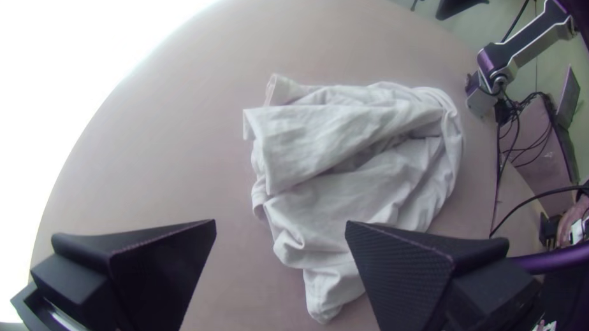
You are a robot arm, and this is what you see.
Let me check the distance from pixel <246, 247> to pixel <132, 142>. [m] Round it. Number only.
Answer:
0.24
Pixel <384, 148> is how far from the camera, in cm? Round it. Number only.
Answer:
25
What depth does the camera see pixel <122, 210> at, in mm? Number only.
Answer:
239
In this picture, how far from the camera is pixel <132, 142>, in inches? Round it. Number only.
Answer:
11
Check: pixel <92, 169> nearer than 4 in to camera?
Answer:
No.
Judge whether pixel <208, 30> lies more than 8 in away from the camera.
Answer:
Yes.
